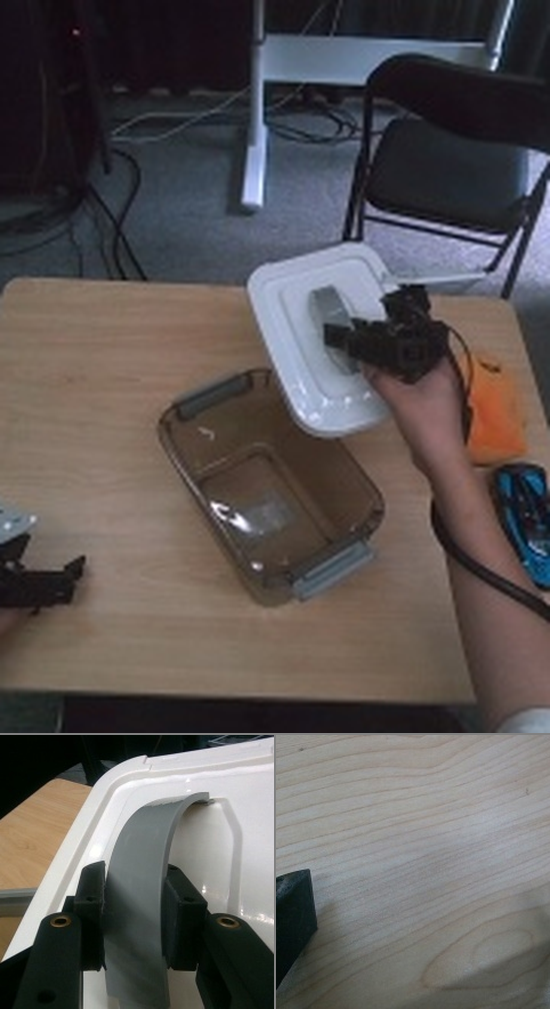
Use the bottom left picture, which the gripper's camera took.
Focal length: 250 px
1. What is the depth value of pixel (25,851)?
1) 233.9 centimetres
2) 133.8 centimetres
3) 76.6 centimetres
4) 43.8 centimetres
4
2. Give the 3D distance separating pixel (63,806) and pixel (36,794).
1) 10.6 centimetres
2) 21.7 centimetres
1
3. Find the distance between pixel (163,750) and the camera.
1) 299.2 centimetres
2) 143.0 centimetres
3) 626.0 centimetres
2
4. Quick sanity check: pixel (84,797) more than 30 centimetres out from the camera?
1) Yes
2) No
1
